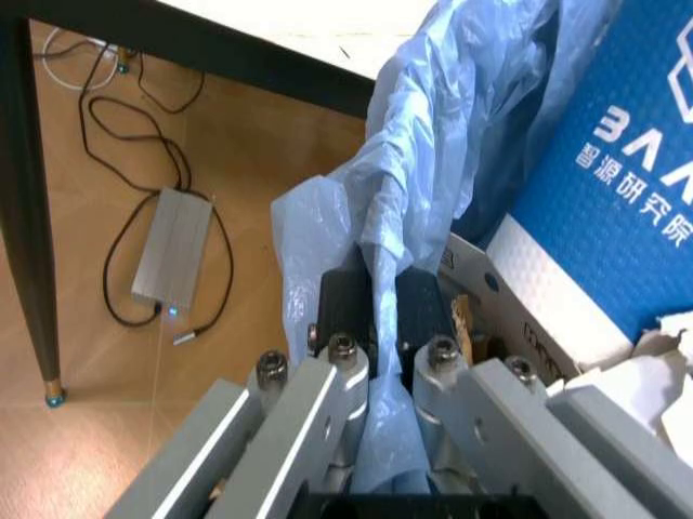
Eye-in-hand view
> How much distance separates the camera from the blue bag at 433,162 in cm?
12.4
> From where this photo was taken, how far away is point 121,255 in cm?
85.8
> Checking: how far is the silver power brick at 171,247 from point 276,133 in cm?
51.1
